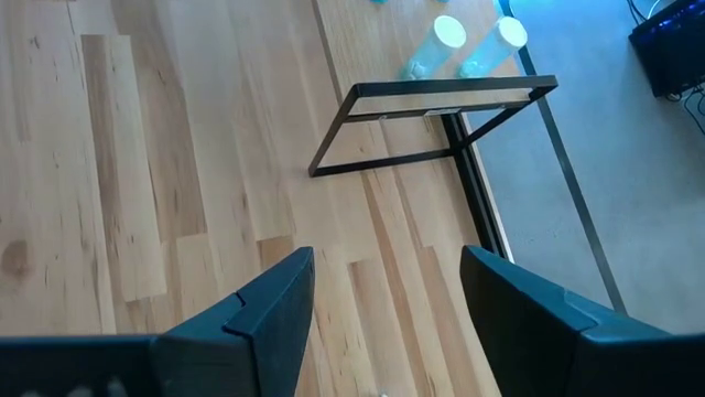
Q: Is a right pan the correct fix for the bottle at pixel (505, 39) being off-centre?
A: yes
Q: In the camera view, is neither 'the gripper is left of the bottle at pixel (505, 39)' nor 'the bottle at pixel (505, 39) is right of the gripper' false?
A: yes
